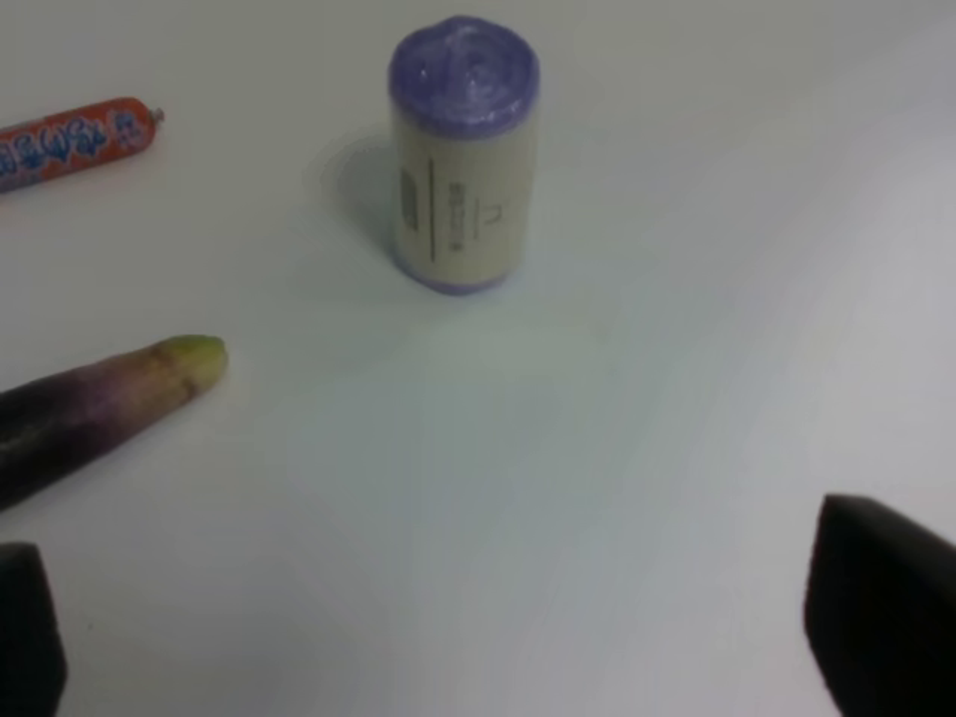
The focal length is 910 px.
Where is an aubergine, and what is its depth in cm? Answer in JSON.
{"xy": [106, 404], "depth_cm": 38.2}
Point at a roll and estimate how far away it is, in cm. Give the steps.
Location: (462, 157)
Endpoints: (398, 155), (535, 155)
Apparent span = 535 − 398 = 137 px
Real span ≈ 5.8 cm
Depth = focal length × real span / apparent span = 910 × 5.8 / 137 = 38.5 cm
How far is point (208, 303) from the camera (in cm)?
44.9
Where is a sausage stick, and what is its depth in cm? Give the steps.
Location: (67, 142)
Endpoints: (70, 111), (85, 168)
Apparent span = √((85 − 70)² + (168 − 111)²) = 59 px
Real span ≈ 2.9 cm
Depth = focal length × real span / apparent span = 910 × 2.9 / 59 = 44.7 cm
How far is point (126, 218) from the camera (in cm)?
47.5
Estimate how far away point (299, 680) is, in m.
0.356
